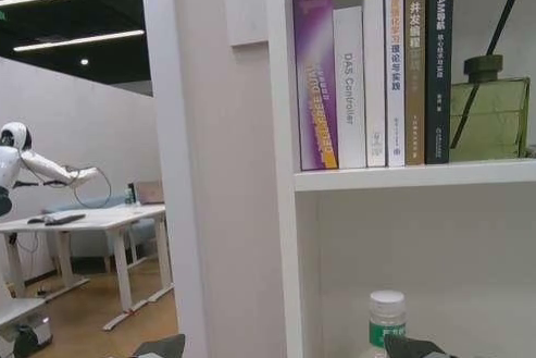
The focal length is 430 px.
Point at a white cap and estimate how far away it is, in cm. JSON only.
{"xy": [386, 303], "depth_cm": 46.9}
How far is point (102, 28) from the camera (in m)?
5.78
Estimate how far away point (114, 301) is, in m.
3.46
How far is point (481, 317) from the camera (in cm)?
66.4
